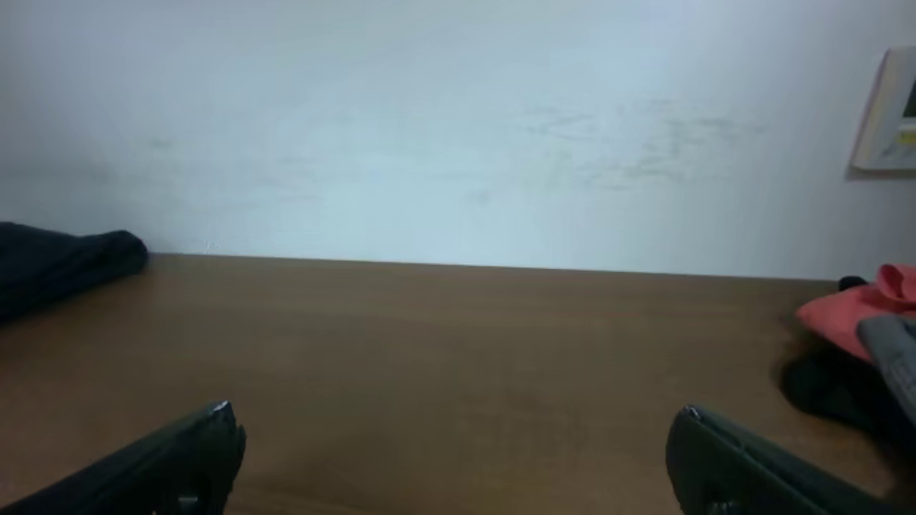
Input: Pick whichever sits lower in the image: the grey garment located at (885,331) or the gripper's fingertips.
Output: In the image, the gripper's fingertips appear lower than the grey garment located at (885,331).
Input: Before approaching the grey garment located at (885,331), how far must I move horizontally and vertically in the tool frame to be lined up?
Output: The in-plane displacement from the gripper axis to the grey garment located at (885,331) amounts to 32.9 cm right and 12.8 cm down.
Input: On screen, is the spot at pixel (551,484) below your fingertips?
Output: Yes.
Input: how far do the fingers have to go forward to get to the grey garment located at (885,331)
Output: The approach depth from the fingertips to the grey garment is about 22.8 cm.
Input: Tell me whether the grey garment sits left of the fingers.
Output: No
